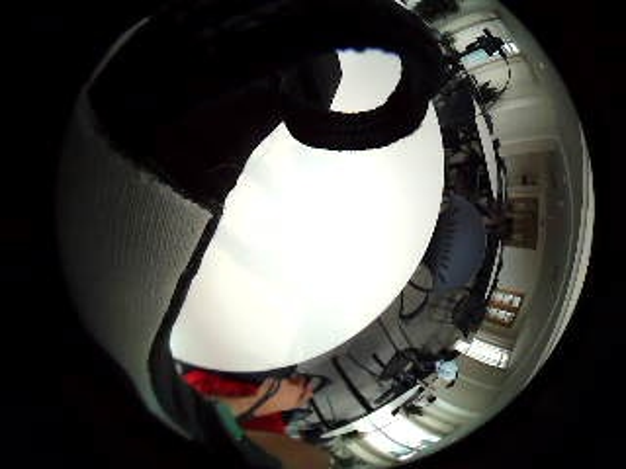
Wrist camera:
The camera depth at the point at <306, 333> is 9 inches.
Subtracting the depth of the point at <286, 348> from that of the point at <384, 305> gives 3 inches.
Between the point at <358, 327> and the point at <270, 356>, the one more in the foreground is the point at <270, 356>.
In this photo, of the point at <376, 305> and the point at <296, 333>, the more distant one is the point at <376, 305>.
Straight-line distance, the point at <270, 356> to the point at <376, 305>: 10 inches.
Going straight from the point at <358, 327> to the point at <296, 333> covers 6 inches.
